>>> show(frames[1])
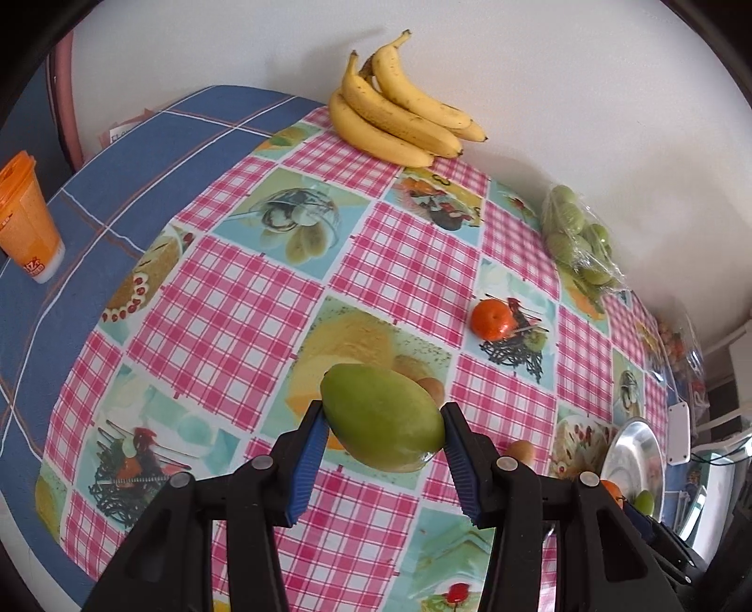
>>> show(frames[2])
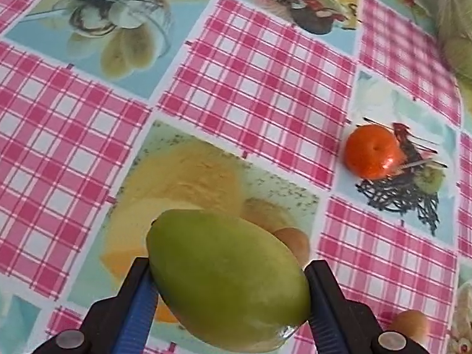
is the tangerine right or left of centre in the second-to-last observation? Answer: right
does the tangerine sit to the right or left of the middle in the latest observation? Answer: right
